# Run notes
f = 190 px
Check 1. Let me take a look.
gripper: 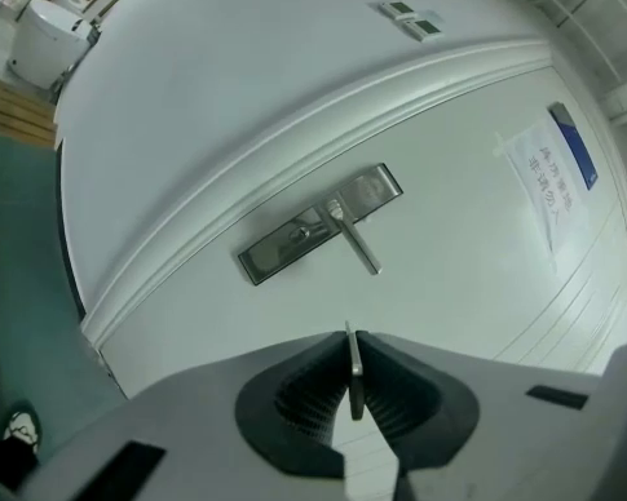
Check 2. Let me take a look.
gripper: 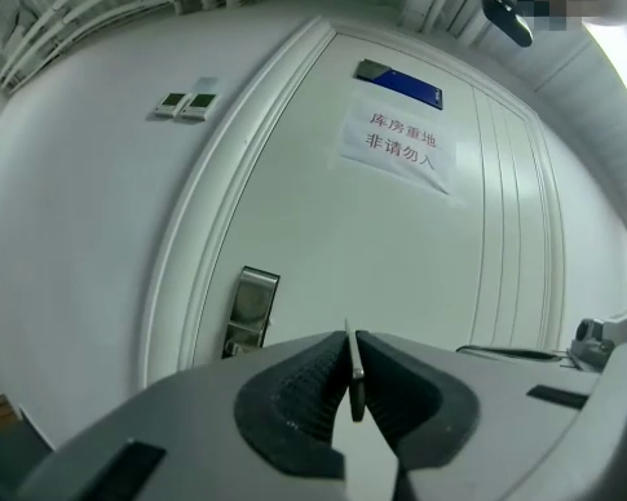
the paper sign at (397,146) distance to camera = 40.3cm
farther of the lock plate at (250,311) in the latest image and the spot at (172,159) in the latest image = the spot at (172,159) in the latest image
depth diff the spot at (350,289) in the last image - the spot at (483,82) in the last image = -9.6cm
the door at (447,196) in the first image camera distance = 30.8cm
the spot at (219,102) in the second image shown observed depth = 41.7cm
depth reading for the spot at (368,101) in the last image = 42.5cm
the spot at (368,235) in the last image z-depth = 37.3cm
